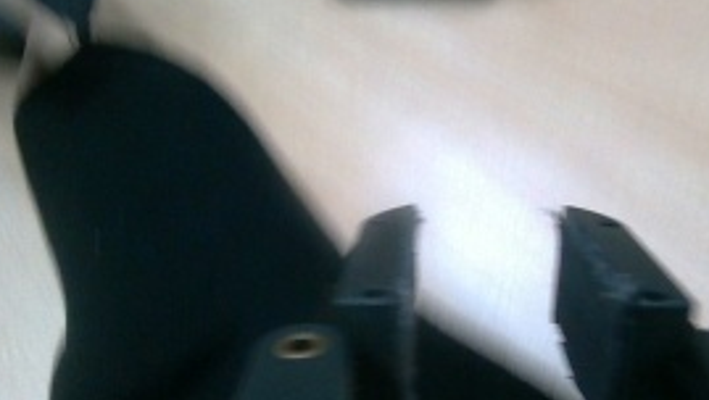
Q1. How far is the point at (130, 188) located from the point at (428, 330), in m?
A1. 0.121

Q2. Compared with the point at (573, 201), is the point at (428, 330) closer to the camera? True or false?
A2. true

Q3. Determine whether the point at (510, 272) is located at a distance greater than 0.4 m from the camera. True or false?
A3. false

Q4. Which is nearer in depth, the point at (130, 188) or the point at (188, 396)?
A4. point at (188, 396)

Q5. The point at (660, 190) is how far from the camera, in m?
A5. 0.181

Q6. Camera distance of the point at (106, 351), in m?
A6. 0.177

